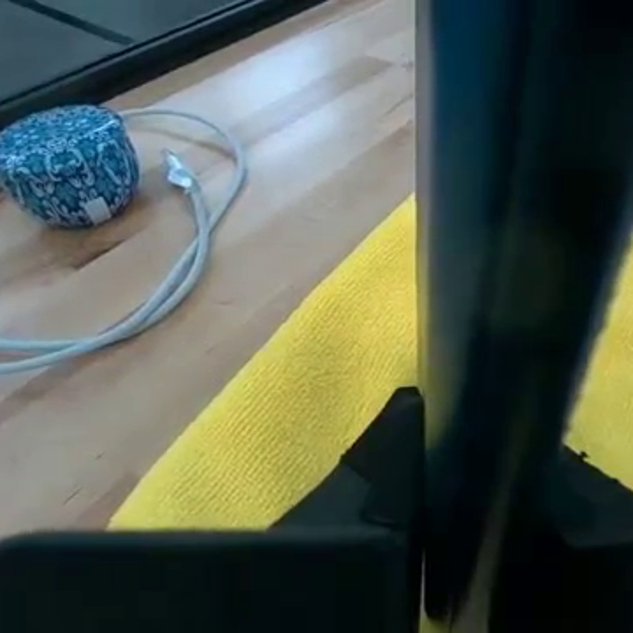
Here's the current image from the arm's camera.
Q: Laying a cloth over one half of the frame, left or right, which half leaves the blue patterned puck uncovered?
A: right
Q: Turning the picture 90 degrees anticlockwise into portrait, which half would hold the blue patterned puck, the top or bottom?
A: bottom
